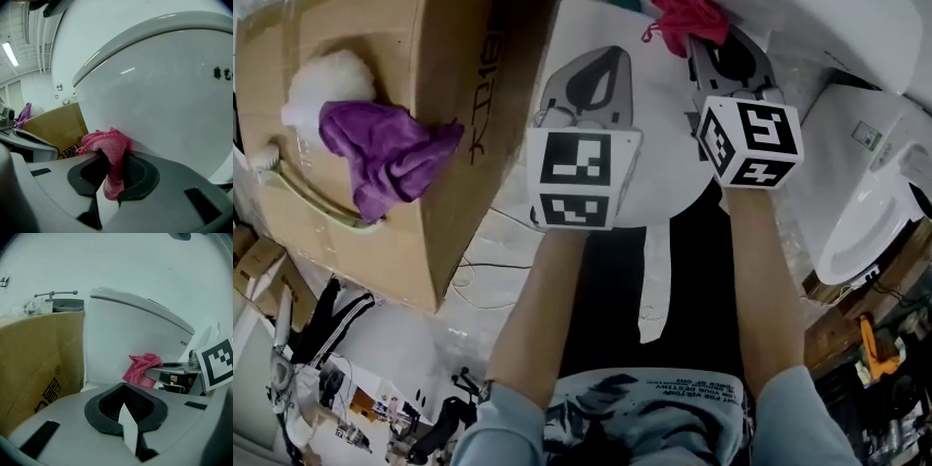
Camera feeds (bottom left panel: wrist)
[INFO] pixel (82, 297) vs the toilet at (127, 338) farther: pixel (82, 297)
[INFO] pixel (161, 365) camera distance: 6 inches
[INFO] estimated depth of the pink cloth at (141, 367): 6 inches
[INFO] depth at pixel (77, 298): 11 inches
[INFO] the toilet at (127, 338) ↔ the pink cloth at (141, 367) distance: 3 inches
[INFO] pixel (151, 314) distance from lens: 6 inches
[INFO] pixel (78, 362) camera distance: 15 inches
[INFO] 3D dist pixel (80, 347) to pixel (78, 362): 4 inches
